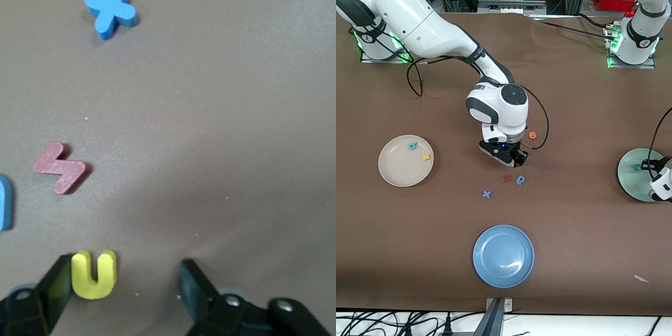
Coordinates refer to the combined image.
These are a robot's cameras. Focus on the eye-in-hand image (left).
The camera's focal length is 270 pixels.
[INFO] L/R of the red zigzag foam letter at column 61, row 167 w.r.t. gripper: left
